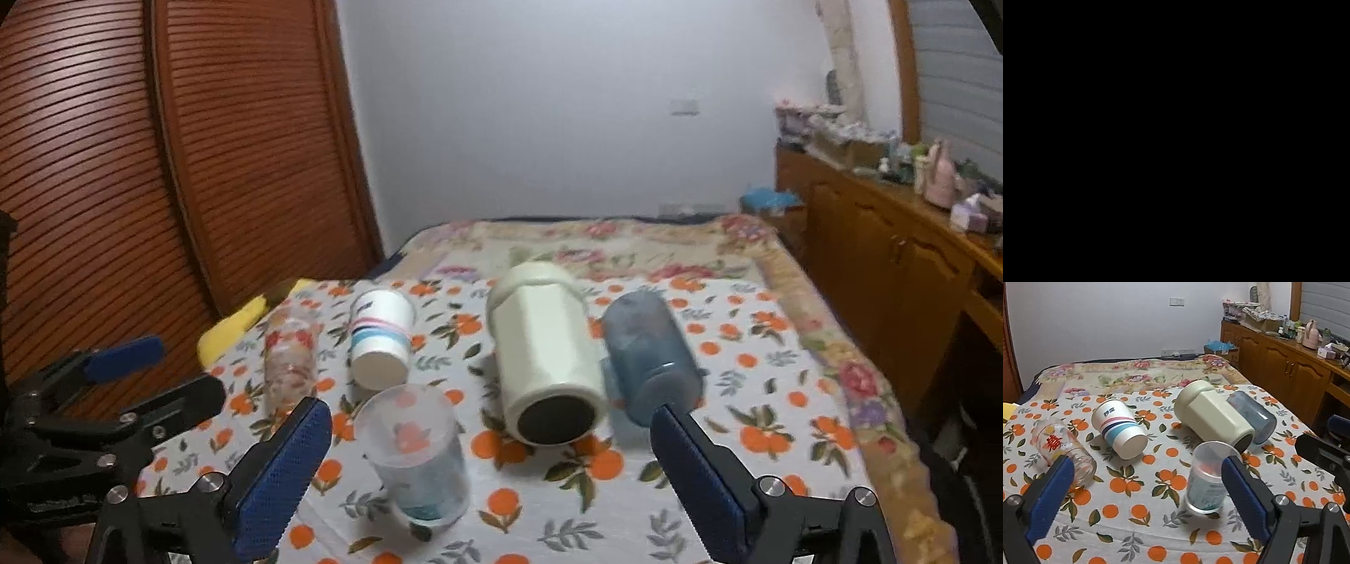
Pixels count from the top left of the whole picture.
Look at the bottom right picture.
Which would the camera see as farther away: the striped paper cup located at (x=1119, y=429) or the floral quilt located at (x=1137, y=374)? floral quilt
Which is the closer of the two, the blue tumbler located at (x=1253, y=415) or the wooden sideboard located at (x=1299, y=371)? blue tumbler
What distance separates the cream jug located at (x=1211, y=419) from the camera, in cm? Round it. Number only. 32
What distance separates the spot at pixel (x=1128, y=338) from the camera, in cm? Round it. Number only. 206
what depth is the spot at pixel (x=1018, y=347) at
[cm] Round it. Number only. 163
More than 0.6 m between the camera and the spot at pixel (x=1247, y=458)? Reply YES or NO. NO.
